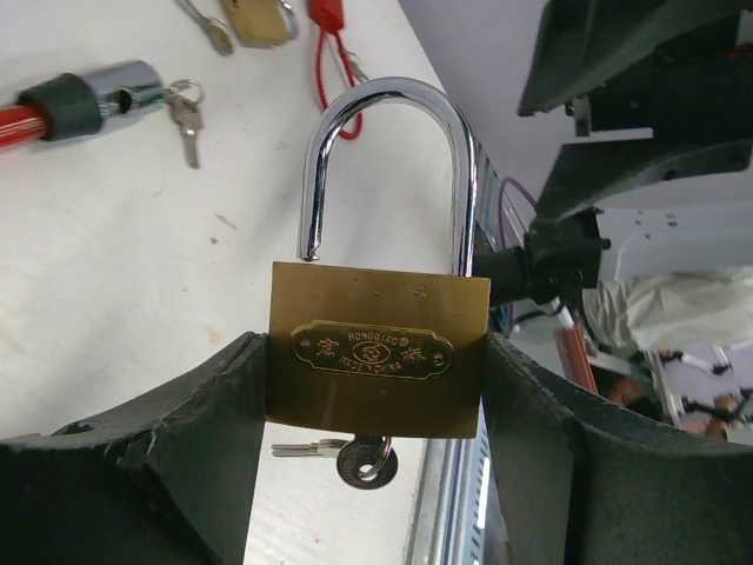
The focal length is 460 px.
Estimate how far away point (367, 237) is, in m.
0.38
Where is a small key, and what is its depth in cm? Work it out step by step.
Pixel: (184, 111)
Edges: (181, 96), (199, 168)
Size in the image = √((199 − 181)² + (168 − 96)²) = 74 px
Real size ≈ 4.0 cm
Depth = focal length × real size ÷ size in the image = 460 × 4.0 ÷ 74 = 24.9 cm
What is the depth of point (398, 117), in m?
0.50
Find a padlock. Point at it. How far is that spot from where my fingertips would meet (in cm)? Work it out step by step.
Where the fingertips would meet: pixel (377, 343), depth ≈ 14.9 cm
Padlock: pixel (374, 353), depth ≈ 13.6 cm
Forward = object depth − fingertip depth = 13.6 − 14.9 = -1.3 cm
Right of the fingertips ≈ -0.1 cm
Down from the fingertips ≈ 0.2 cm
Total distance = √(forward² + right² + down²) = √((-1.3)² + (-0.1)² + 0.2²) = 1.3 cm
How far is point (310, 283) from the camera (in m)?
0.14
